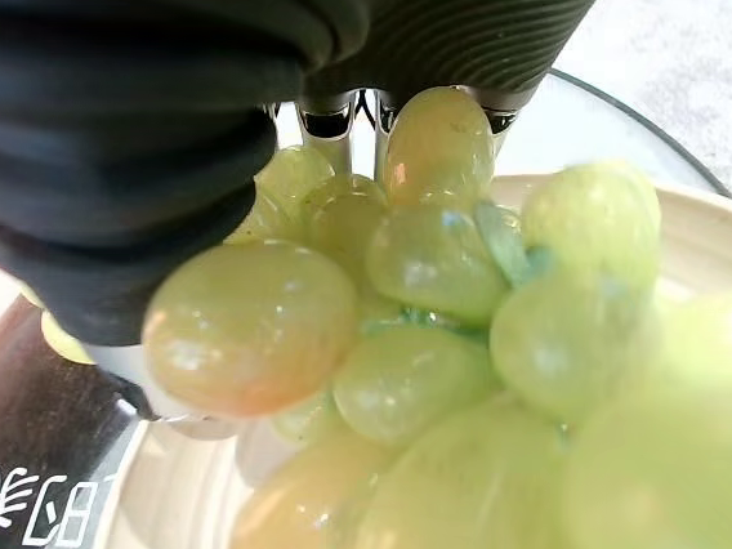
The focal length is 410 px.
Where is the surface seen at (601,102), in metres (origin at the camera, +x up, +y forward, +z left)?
(0.085, 0.215, -0.118)

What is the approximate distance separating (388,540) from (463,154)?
78mm

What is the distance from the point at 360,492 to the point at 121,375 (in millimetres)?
50

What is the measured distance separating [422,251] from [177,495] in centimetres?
11.9

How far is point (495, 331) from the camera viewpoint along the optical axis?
0.084 meters

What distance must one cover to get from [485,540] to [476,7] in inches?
3.62

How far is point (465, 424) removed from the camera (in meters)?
0.081

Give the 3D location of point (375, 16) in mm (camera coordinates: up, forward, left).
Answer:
(44, 75, -2)

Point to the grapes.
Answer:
[429, 366]

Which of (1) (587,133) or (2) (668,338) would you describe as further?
(1) (587,133)

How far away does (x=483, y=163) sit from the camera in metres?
0.094

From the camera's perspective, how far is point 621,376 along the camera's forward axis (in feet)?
0.254

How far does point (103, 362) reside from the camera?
70 mm

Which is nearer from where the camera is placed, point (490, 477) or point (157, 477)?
point (490, 477)

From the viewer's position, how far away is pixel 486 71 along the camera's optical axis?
0.092 metres

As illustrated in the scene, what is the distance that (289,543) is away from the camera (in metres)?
0.073

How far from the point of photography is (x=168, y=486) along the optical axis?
133 mm

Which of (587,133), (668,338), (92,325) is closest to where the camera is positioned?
(92,325)
